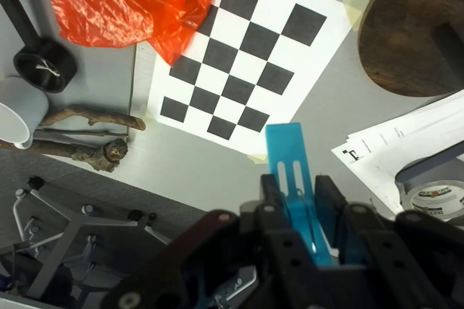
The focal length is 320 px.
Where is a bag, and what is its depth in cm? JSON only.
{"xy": [105, 22], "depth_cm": 39.5}
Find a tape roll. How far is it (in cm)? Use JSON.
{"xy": [442, 177], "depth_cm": 45.3}
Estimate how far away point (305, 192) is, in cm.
16.8
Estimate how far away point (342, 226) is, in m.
0.126
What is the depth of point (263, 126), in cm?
49.9
